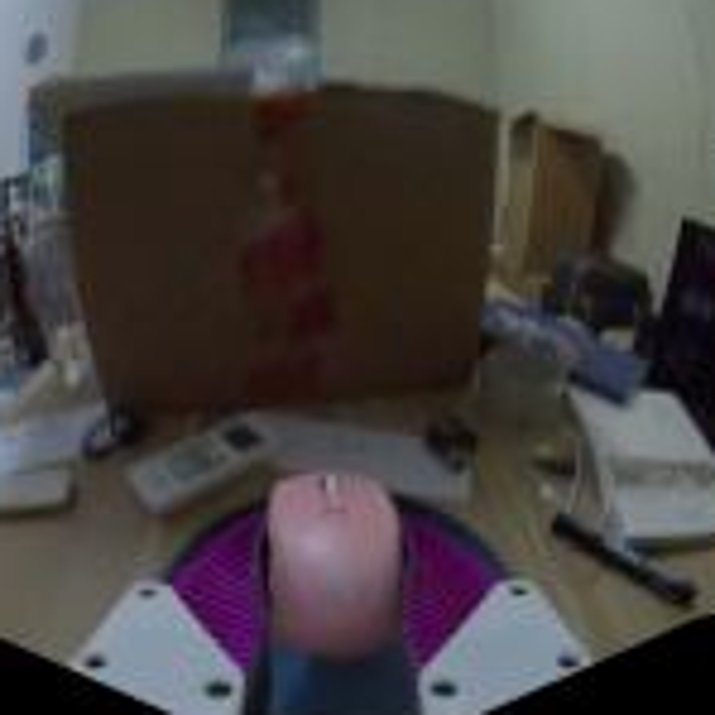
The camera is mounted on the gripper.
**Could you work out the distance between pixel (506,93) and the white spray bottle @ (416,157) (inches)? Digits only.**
No white spray bottle in view.

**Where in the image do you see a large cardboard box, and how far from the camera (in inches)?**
(271,247), 13.8 in

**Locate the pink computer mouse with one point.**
(338,573)

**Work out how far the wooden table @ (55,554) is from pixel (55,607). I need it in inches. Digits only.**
2.0

